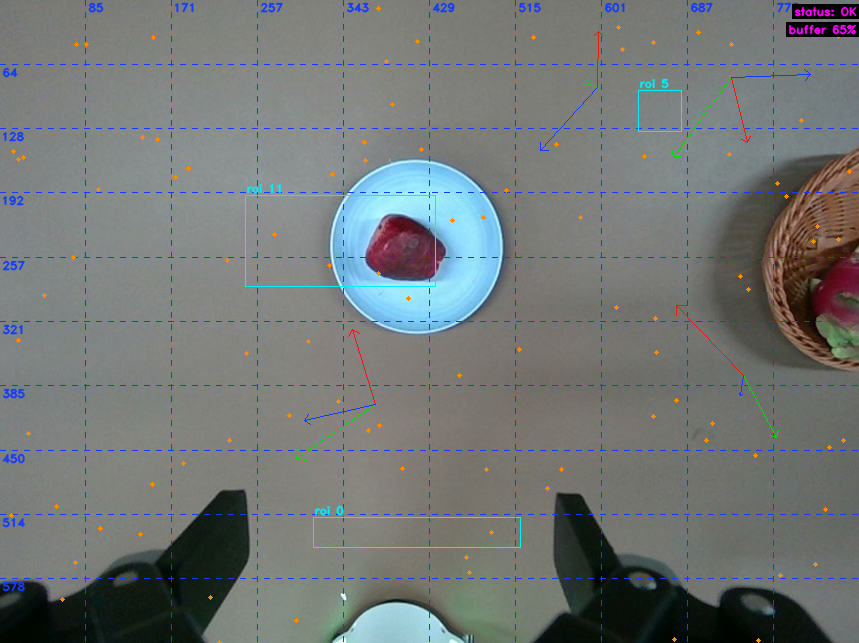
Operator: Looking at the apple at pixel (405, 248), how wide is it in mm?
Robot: 80 mm.
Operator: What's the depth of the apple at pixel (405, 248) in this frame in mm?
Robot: 556 mm.
